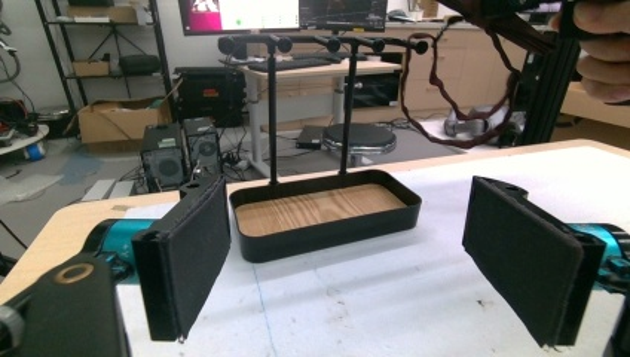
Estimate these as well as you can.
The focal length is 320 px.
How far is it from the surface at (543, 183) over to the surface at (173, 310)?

54.0 cm

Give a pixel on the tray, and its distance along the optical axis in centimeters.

(327, 229), 32.3 cm

